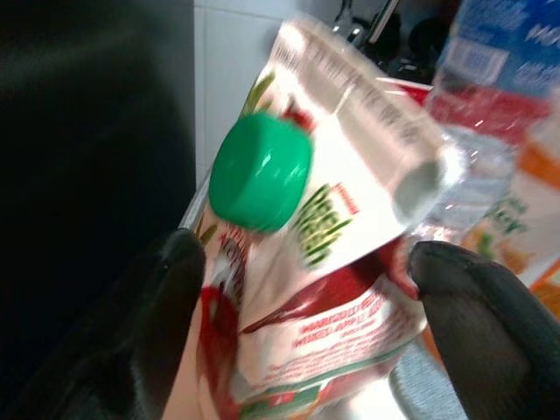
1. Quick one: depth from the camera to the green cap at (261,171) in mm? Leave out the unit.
88
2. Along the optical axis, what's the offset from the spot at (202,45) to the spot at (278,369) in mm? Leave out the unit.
-438
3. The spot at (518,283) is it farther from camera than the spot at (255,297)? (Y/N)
N
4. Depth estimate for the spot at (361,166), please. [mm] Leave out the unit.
86
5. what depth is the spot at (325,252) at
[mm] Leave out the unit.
83
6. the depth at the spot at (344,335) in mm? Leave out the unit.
99
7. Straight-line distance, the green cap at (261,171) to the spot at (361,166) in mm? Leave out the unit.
25
